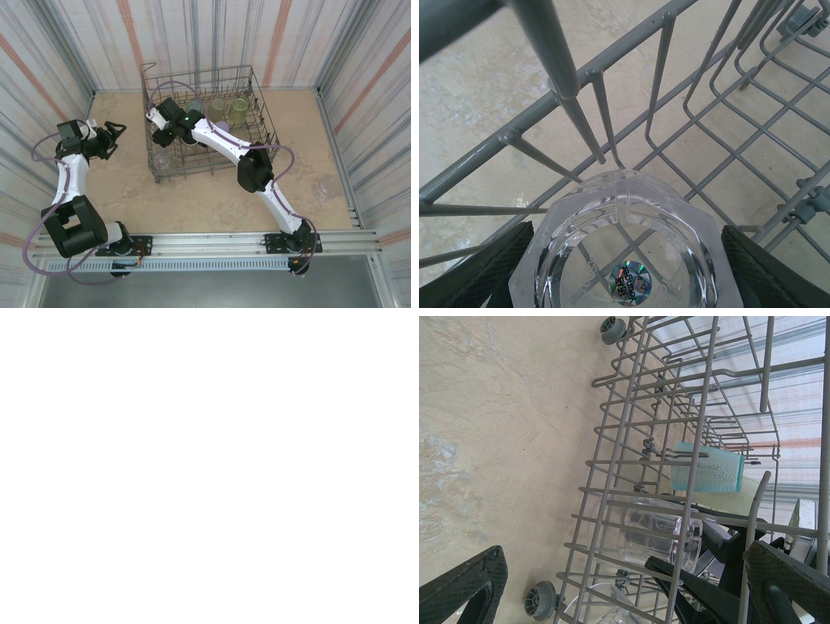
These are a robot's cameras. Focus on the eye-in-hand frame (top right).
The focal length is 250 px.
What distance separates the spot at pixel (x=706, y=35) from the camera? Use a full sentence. In camera coordinates, the spot at pixel (x=706, y=35) has a depth of 10.2 inches.
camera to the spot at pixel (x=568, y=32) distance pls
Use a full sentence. The estimated depth of the spot at pixel (x=568, y=32) from the camera is 10.3 inches.
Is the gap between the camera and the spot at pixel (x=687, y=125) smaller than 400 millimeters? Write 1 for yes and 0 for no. 1
